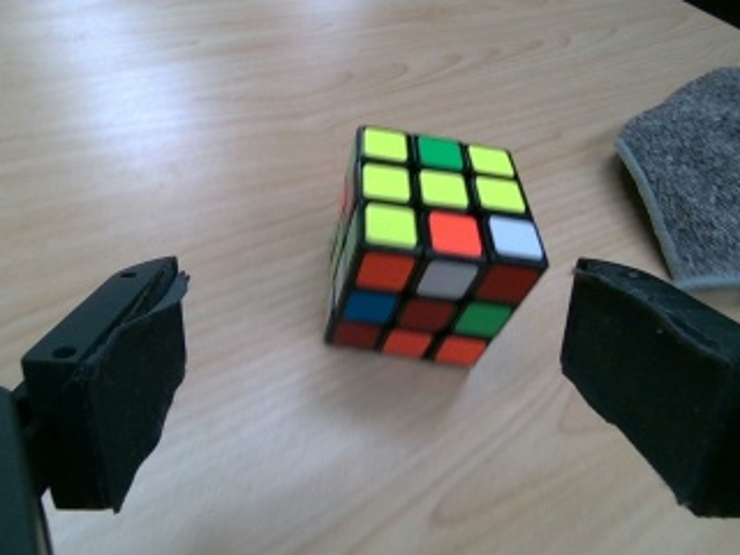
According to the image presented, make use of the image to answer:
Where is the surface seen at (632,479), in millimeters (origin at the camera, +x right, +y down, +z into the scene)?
(86, 67, 174)

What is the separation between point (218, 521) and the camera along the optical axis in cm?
13.5

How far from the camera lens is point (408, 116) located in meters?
0.285

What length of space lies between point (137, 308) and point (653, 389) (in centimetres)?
8.4

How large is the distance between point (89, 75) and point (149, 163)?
0.078 meters

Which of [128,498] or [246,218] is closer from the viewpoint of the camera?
[128,498]

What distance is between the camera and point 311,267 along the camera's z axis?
0.200 m

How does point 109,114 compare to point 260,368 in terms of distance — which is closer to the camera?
point 260,368

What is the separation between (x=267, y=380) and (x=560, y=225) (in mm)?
165

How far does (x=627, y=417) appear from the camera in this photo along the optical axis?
8.9cm

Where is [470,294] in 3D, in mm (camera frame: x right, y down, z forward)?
(30, 5, 153)

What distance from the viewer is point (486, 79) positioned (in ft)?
1.093

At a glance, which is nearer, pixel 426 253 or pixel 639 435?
pixel 639 435

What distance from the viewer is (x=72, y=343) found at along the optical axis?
2.63 inches

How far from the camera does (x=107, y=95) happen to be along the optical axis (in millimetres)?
239

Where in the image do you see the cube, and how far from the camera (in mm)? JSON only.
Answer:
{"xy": [428, 243], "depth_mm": 141}

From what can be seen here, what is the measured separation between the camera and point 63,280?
0.555ft

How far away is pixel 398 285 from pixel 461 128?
169 mm
